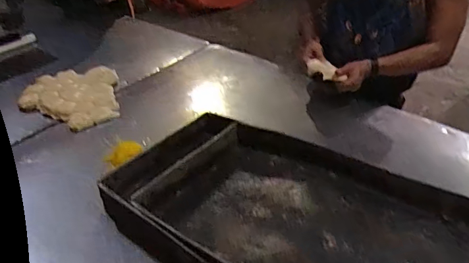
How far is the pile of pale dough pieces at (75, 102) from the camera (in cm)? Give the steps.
Opposite edges: (18, 106), (114, 94)
Physical size ≈ 25.0 cm
Size in the image = √((114 - 18)² + (106 - 94)²) = 97 px
Focal length ≈ 440 px
Depth = focal length × physical size / size in the image = 440 × 25.0 / 97 = 113.4 cm
